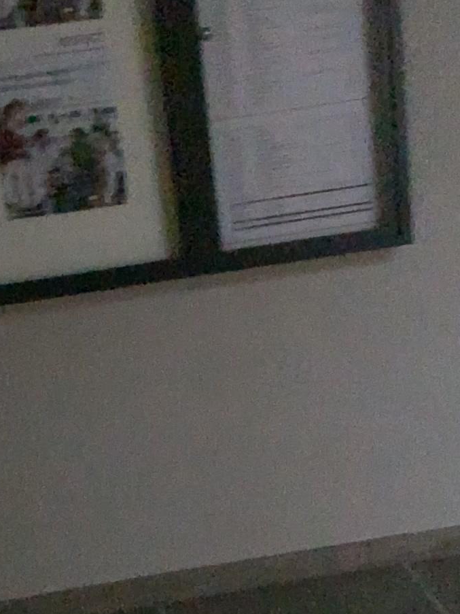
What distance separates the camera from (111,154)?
2611mm

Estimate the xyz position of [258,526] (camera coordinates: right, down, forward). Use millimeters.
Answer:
(77, 593, 2905)

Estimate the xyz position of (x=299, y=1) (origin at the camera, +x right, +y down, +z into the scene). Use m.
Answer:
(0.16, -0.73, 2.63)

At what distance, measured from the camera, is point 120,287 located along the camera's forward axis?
269cm

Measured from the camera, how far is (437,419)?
2945mm

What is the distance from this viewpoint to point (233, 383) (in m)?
2.81

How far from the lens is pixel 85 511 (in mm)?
2801

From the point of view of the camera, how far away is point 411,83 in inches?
107

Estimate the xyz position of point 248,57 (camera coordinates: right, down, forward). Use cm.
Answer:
(4, -60, 264)

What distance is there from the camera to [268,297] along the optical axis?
2783mm

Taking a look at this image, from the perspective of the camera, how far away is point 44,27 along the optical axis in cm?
252

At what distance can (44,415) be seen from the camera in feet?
8.95
